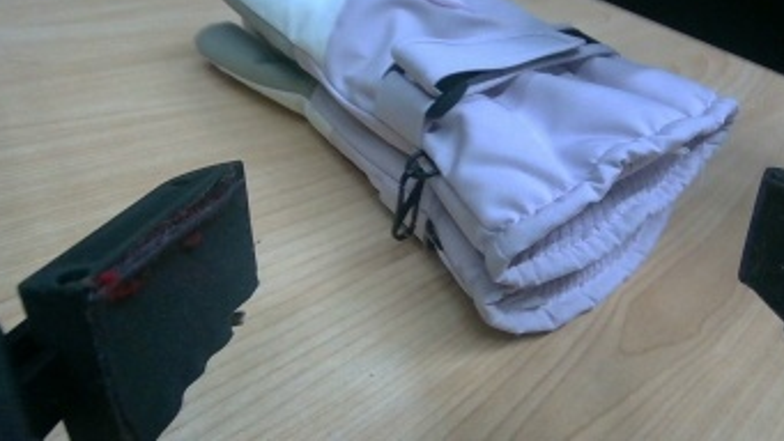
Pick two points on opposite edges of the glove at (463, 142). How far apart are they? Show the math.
Actual size ≈ 24.3 cm
Edge pixels: (220, 27), (658, 234)
Size in pixels = √((658 − 220)² + (234 − 27)²) = 484 px
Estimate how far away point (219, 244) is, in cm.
7.5
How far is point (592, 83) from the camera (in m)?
0.18
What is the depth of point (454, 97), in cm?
15.5
